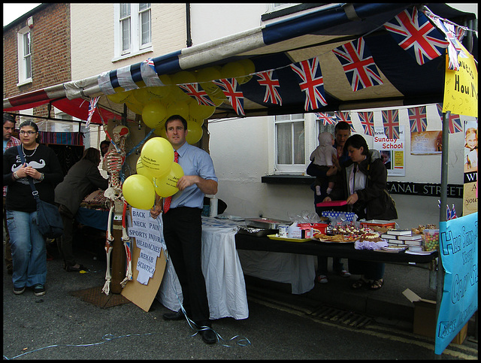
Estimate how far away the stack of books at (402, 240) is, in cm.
341.8
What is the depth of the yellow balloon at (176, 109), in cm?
472.7
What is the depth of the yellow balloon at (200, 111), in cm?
489.5
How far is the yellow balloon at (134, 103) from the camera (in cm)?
496.3
